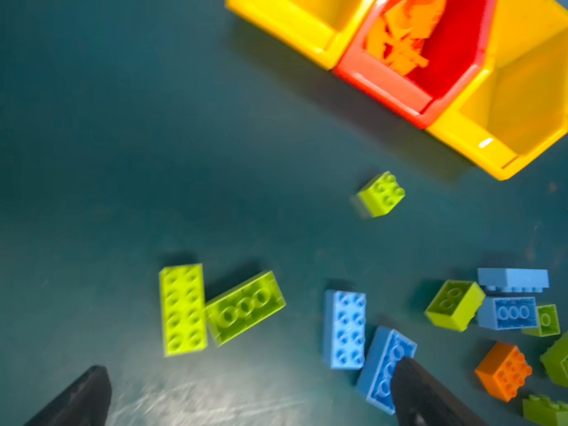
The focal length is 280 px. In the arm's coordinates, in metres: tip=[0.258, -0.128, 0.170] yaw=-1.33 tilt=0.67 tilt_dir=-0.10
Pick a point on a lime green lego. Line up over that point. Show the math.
Lime green lego: pixel (252, 301)
Going straight down, the gripper lands at: (200, 304)
Gap right in the picture ≈ 0.044 m
Gap up in the picture ≈ 0.002 m
Picture right, in the arm's axes = (cos(yaw), sin(yaw)) = (cos(-1.33), sin(-1.33)) = (0.238, -0.971)
Picture up, in the arm's axes = (-sin(yaw), cos(yaw)) = (0.971, 0.238)
Move = gap right × picture right + gap up × picture up = 0.044 × (0.238, -0.971) + 0.002 × (0.971, 0.238) = (0.012, -0.042) m
Goal = tip + move = (0.258, -0.128) + (0.012, -0.042) = (0.270, -0.170) m
Length of the move = √(0.012² + (-0.042)²) = 0.044 m
Lined up to begin with (within 0.02 m)? 0.044 ≥ 0.02, so no
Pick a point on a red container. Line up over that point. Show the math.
Red container: pixel (420, 94)
Going straight down, the gripper lands at: (200, 304)
Gap right in the picture ≈ 0.217 m
Gap up in the picture ≈ 0.190 m
Picture right, in the arm's axes = (cos(yaw), sin(yaw)) = (cos(-1.33), sin(-1.33)) = (0.238, -0.971)
Picture up, in the arm's axes = (-sin(yaw), cos(yaw)) = (0.971, 0.238)
Move = gap right × picture right + gap up × picture up = 0.217 × (0.238, -0.971) + 0.190 × (0.971, 0.238) = (0.236, -0.165) m
Goal = tip + move = (0.258, -0.128) + (0.236, -0.165) = (0.494, -0.293) m
Length of the move = √(0.236² + (-0.165)²) = 0.288 m
Lined up to begin with (within 0.02 m)? 0.288 ≥ 0.02, so no
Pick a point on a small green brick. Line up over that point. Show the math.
Small green brick: pixel (459, 299)
Going straight down, the gripper lands at: (200, 304)
Gap right in the picture ≈ 0.268 m
Gap up in the picture ≈ -0.005 m
Picture right, in the arm's axes = (cos(yaw), sin(yaw)) = (cos(-1.33), sin(-1.33)) = (0.238, -0.971)
Picture up, in the arm's axes = (-sin(yaw), cos(yaw)) = (0.971, 0.238)
Move = gap right × picture right + gap up × picture up = 0.268 × (0.238, -0.971) + (-0.005) × (0.971, 0.238) = (0.059, -0.261) m
Goal = tip + move = (0.258, -0.128) + (0.059, -0.261) = (0.317, -0.389) m
Length of the move = √(0.059² + (-0.261)²) = 0.268 m
Lined up to begin with (within 0.02 m)? 0.268 ≥ 0.02, so no
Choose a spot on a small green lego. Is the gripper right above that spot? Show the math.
Small green lego: pixel (381, 192)
Going straight down, the gripper lands at: (200, 304)
Gap right in the picture ≈ 0.181 m
Gap up in the picture ≈ 0.096 m
Picture right, in the arm's axes = (cos(yaw), sin(yaw)) = (cos(-1.33), sin(-1.33)) = (0.238, -0.971)
Picture up, in the arm's axes = (-sin(yaw), cos(yaw)) = (0.971, 0.238)
Move = gap right × picture right + gap up × picture up = 0.181 × (0.238, -0.971) + 0.096 × (0.971, 0.238) = (0.136, -0.153) m
Goal = tip + move = (0.258, -0.128) + (0.136, -0.153) = (0.394, -0.281) m
Length of the move = √(0.136² + (-0.153)²) = 0.205 m
Lined up (within 0.02 m)? 0.205 ≥ 0.02, so no
